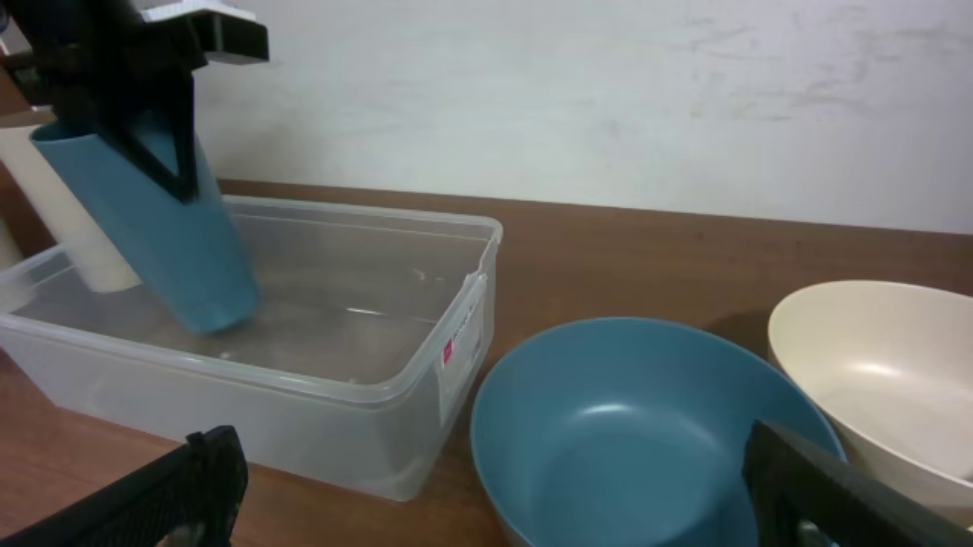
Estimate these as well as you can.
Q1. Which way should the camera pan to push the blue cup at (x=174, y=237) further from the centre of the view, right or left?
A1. Right.

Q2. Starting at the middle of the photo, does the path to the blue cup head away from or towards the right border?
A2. Away from.

